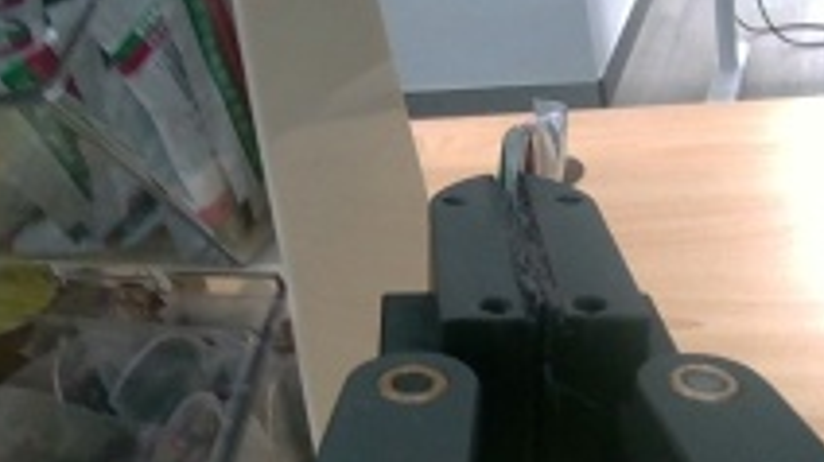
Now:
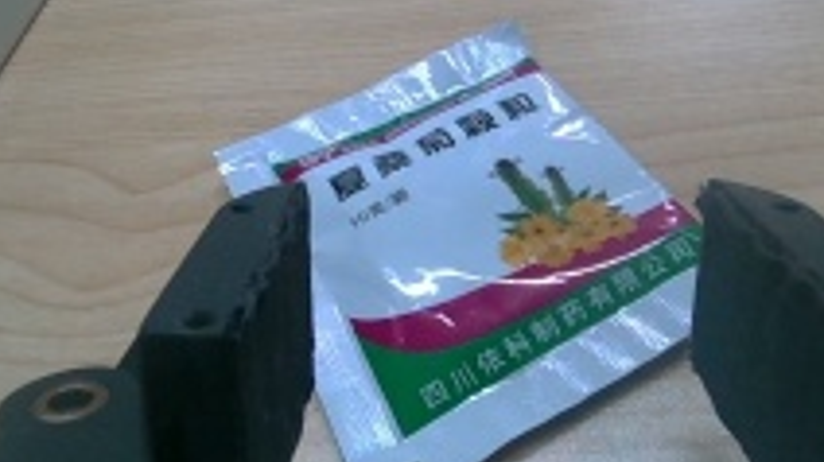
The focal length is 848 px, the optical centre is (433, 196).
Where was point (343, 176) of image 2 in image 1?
out of view
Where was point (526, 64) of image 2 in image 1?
out of view
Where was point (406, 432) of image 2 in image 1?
out of view
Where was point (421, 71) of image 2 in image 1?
out of view
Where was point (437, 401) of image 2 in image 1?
out of view
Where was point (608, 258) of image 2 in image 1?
out of view
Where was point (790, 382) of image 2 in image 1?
on the gripper
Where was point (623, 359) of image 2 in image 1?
out of view
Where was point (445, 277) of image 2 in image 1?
out of view
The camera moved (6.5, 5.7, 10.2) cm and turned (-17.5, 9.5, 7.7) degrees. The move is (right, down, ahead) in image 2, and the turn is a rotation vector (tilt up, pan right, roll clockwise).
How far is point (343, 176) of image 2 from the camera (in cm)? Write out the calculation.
Match in image 1: out of view, so can't triangulate
Depth ≈ 16.8 cm
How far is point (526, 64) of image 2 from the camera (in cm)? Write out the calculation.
Match in image 1: out of view, so can't triangulate
Depth ≈ 18.2 cm
